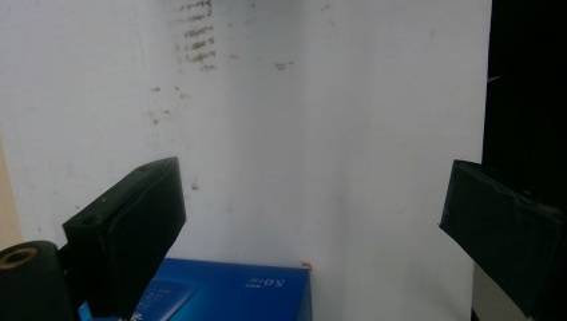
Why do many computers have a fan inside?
A fan blows air over the hot parts to keep them from overheating.
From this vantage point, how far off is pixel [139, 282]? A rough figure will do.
~7cm
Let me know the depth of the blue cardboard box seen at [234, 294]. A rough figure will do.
~25cm
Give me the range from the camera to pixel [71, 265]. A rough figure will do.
~6cm
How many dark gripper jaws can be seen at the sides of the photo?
Two jaws
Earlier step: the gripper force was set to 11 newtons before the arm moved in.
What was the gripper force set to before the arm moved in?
The gripper force was set to 11 newtons.
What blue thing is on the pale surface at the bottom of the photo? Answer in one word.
Box
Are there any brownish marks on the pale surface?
Yes, there are.
